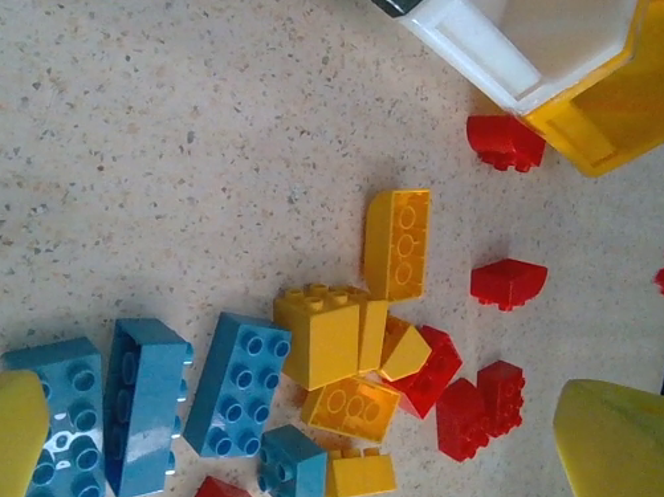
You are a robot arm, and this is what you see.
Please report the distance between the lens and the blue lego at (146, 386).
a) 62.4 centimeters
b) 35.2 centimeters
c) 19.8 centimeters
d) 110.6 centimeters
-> c)
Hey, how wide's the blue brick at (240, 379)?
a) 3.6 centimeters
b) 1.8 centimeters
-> a)
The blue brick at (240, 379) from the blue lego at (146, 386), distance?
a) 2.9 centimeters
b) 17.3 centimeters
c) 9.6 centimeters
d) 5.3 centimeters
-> d)
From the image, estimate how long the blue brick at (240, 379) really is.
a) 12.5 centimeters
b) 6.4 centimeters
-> b)
